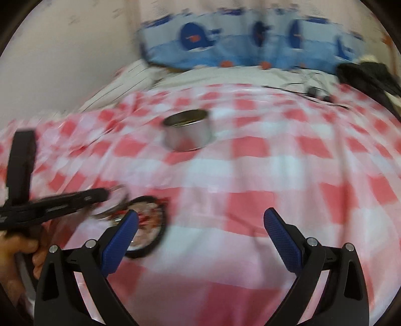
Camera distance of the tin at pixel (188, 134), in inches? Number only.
10.0
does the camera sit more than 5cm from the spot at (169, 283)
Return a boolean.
True
